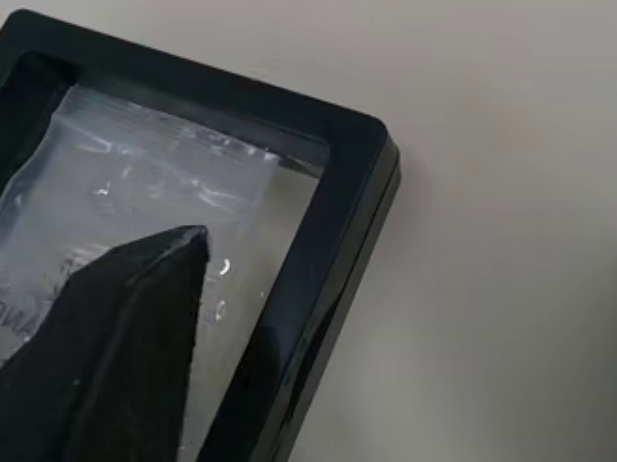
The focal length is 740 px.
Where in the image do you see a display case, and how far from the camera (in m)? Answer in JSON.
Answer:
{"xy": [273, 393], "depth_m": 0.097}

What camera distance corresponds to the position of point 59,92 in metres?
0.127

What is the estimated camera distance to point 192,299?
0.098 meters

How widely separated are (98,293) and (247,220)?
0.043 meters

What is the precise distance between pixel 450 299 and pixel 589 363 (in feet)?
0.070

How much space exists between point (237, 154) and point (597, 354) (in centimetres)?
6.2

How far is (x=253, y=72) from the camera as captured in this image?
4.97 inches

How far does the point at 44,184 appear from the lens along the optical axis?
0.409 feet

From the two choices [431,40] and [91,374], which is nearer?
[91,374]

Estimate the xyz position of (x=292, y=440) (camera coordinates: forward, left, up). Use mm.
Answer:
(107, 2, -29)

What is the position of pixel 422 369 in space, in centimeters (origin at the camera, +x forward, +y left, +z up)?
(10.7, -1.6, -2.0)

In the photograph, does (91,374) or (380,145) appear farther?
(380,145)

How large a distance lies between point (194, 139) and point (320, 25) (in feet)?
0.097

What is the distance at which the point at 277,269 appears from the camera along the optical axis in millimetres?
115

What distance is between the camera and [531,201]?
11.0 centimetres

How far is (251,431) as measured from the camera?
0.096 metres

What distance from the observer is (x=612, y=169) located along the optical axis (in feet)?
0.357
